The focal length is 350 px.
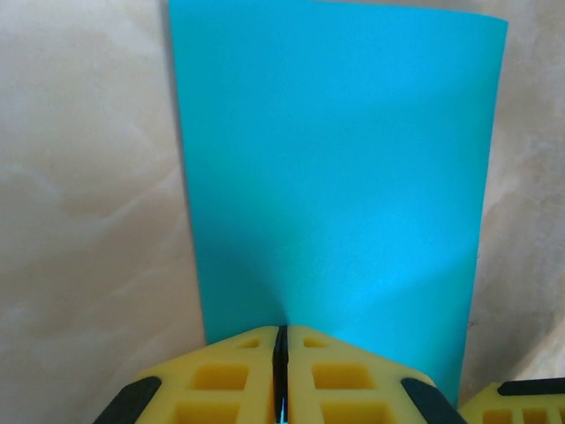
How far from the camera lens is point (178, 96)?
7.0 centimetres

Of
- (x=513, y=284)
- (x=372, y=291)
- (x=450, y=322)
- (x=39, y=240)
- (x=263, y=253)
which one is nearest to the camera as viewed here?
(x=39, y=240)

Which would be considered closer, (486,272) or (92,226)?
(92,226)

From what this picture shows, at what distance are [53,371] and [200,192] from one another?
46 mm

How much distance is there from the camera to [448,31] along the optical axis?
0.102 meters

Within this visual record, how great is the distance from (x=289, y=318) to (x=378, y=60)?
0.072m

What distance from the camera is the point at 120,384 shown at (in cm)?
7.5

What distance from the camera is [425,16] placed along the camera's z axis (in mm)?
96

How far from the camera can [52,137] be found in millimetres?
61

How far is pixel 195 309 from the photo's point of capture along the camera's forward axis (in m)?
0.080

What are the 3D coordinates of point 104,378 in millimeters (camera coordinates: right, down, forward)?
(-36, 35, 73)

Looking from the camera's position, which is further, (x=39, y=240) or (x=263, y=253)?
(x=263, y=253)

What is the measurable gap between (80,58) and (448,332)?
14.1 centimetres

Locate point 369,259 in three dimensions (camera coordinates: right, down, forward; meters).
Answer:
(0.027, 0.013, 0.102)

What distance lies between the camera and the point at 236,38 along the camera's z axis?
0.072m

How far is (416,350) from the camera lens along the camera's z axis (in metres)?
0.122

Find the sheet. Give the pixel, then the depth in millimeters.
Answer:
(336, 168), 91 millimeters
